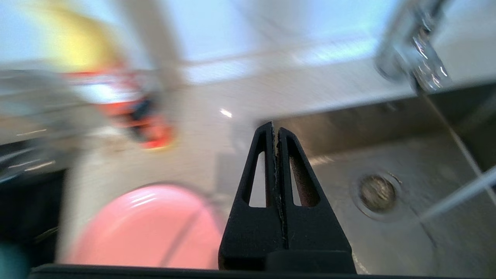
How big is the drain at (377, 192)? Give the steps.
True span ≈ 8.4 cm
Edge pixels: (377, 174), (377, 212)
Apparent span = 212 - 174 = 38 px
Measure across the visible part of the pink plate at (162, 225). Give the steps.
True span ≈ 16.4 cm
Edge pixels: (89, 223), (218, 228)
Apparent span = √((218 - 89)² + (228 - 223)²) = 129 px
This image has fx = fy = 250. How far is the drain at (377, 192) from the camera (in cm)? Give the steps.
Depth = focal length · true span / apparent span = 250 · 8.4 / 38 = 55.3 cm
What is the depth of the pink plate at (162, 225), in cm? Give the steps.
Depth = focal length · true span / apparent span = 250 · 16.4 / 129 = 31.8 cm
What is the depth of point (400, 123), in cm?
51.4
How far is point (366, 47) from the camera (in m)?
0.450
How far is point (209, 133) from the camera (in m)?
0.409
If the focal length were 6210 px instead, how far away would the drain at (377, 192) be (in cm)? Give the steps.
Depth = focal length · true span / apparent span = 6210 · 8.4 / 38 = 1372.7 cm
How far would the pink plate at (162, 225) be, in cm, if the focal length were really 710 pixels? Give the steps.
Depth = focal length · true span / apparent span = 710 · 16.4 / 129 = 90.3 cm
